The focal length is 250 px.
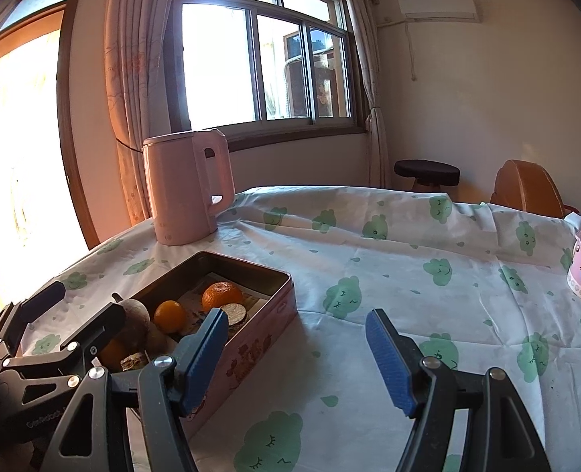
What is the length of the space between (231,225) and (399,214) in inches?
12.74

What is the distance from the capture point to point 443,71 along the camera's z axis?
1.605 meters

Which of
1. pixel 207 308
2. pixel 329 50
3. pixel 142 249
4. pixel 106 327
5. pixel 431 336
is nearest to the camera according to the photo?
pixel 106 327

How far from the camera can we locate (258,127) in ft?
4.687

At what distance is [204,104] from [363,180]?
1.643m

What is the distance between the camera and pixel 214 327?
9.7 centimetres

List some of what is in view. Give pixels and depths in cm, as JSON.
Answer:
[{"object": "tin", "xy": [252, 344], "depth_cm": 19.6}, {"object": "dark stool", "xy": [427, 172], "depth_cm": 170.5}]

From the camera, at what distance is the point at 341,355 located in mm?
202

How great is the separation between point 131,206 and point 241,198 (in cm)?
69.7

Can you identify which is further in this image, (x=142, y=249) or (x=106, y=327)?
(x=142, y=249)

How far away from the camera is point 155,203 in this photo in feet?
1.429

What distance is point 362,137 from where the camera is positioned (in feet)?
7.036

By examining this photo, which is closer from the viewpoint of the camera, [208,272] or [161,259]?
[208,272]

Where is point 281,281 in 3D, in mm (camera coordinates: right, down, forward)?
(-10, 50, 264)

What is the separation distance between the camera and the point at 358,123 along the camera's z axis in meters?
2.111

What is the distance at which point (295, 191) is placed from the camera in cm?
48.7

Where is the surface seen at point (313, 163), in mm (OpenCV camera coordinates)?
(173, -545, 1781)

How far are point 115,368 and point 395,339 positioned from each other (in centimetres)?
25.7
